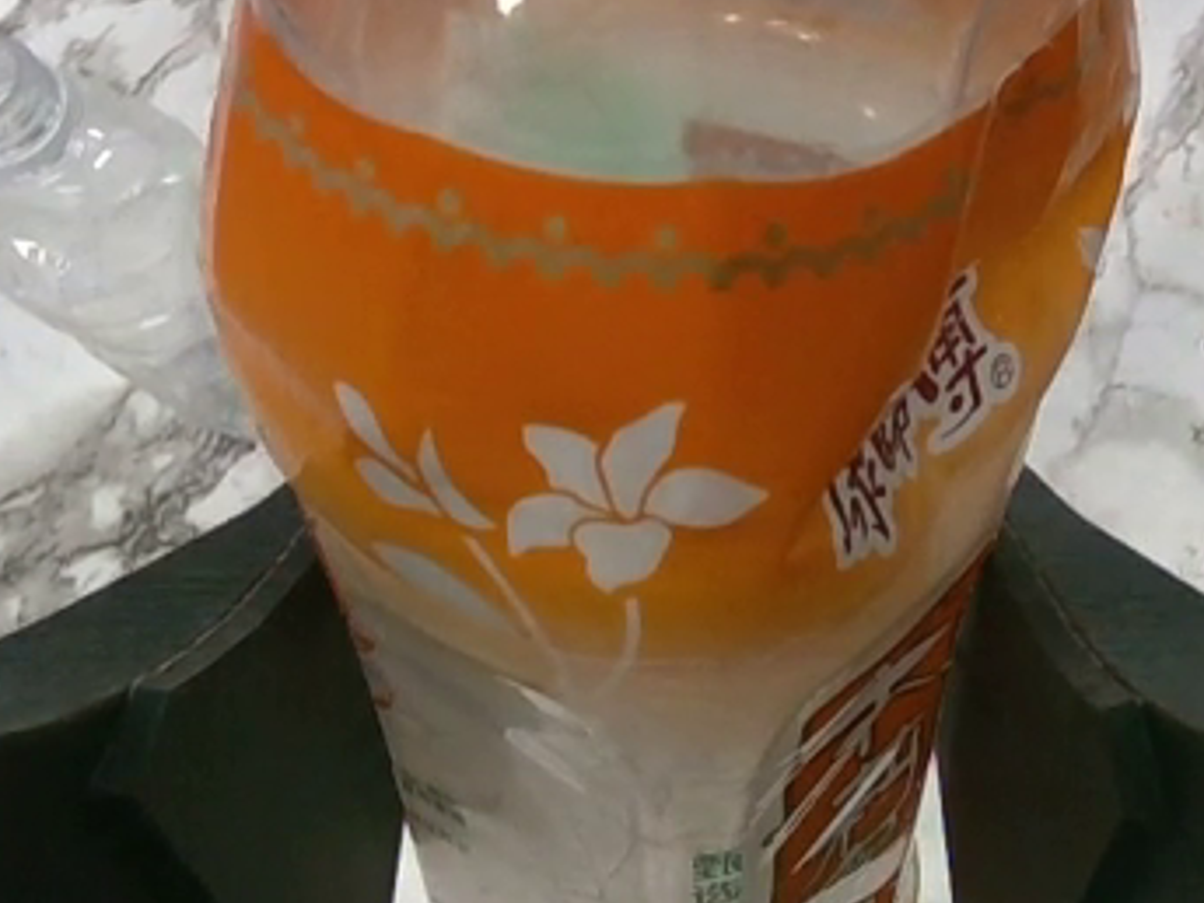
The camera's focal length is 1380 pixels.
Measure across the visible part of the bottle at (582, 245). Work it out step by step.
Actual size ≈ 5.2 cm
Edges: (208, 245), (1083, 245)
Size in pixels = 1083 − 208 = 875 px
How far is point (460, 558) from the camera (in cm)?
7.6
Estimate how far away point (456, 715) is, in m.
0.093
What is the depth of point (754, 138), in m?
0.067
